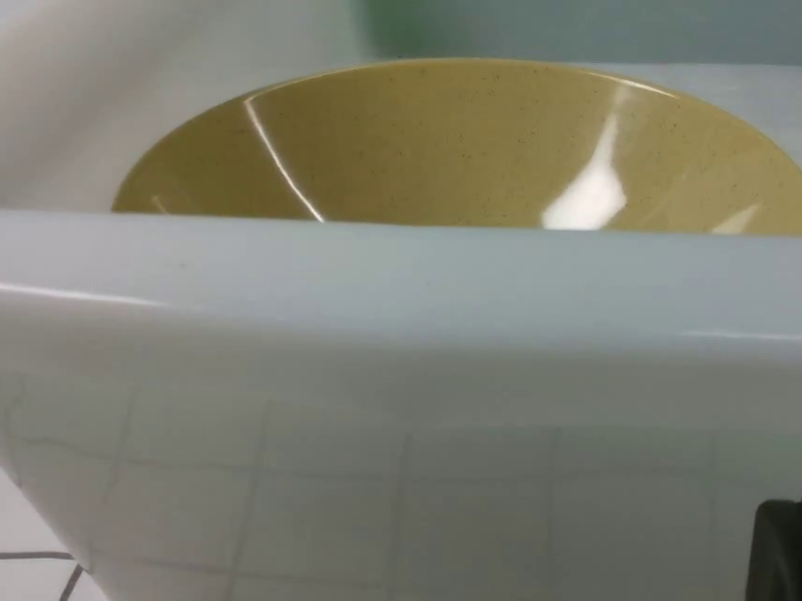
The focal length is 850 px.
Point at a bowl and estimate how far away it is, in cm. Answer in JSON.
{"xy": [433, 142], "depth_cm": 36.3}
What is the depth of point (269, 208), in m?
0.315
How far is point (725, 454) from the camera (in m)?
0.158
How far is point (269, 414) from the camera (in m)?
0.164
